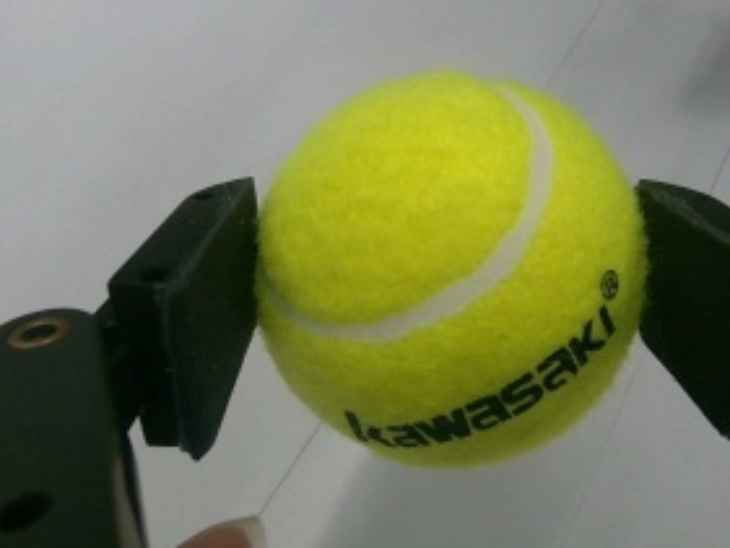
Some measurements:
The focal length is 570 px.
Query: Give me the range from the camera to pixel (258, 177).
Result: 24.7 centimeters
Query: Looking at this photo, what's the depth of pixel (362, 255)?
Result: 6.6 centimeters
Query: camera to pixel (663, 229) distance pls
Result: 8.4 centimeters
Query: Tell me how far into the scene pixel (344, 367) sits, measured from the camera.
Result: 7.1 centimeters
